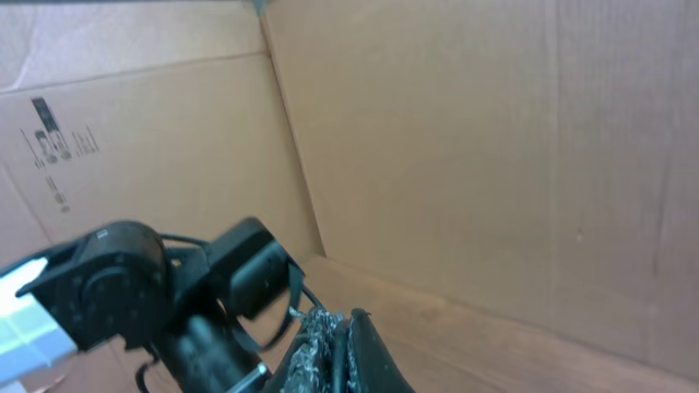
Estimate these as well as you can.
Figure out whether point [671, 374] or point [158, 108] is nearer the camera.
point [671, 374]
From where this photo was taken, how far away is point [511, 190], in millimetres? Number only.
632
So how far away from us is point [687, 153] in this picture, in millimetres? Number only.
445
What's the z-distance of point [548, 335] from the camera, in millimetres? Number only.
677
